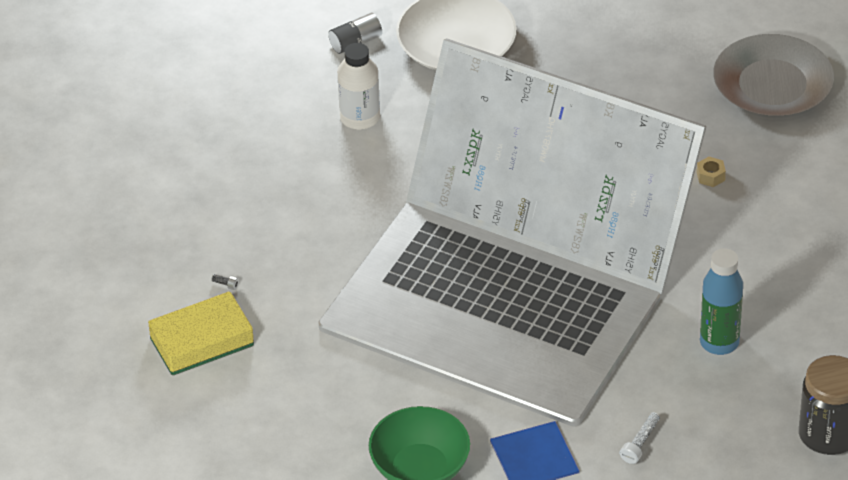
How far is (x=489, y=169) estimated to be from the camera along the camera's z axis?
12.359 feet

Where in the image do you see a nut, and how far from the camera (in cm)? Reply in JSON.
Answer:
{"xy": [711, 166], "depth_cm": 385.8}

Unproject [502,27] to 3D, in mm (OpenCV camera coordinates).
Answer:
(99, -269, 4028)

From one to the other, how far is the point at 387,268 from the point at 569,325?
232 mm

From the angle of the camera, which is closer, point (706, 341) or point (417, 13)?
point (706, 341)

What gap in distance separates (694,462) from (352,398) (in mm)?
396

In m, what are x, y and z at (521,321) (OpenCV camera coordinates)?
(0.113, 0.094, 3.680)

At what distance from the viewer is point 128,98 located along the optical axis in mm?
3978

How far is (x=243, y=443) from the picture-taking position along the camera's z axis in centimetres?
357.7

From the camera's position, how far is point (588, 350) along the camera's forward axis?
3.65 metres

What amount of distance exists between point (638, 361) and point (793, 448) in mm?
214

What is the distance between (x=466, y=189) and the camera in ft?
12.42

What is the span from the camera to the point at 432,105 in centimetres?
378.2

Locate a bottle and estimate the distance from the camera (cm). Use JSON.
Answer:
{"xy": [358, 88], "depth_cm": 387.9}

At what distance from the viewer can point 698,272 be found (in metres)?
3.75

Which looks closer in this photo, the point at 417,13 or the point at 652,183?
the point at 652,183

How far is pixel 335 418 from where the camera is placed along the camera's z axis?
3600 mm

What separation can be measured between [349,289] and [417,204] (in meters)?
0.16

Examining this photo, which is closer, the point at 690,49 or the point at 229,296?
the point at 229,296
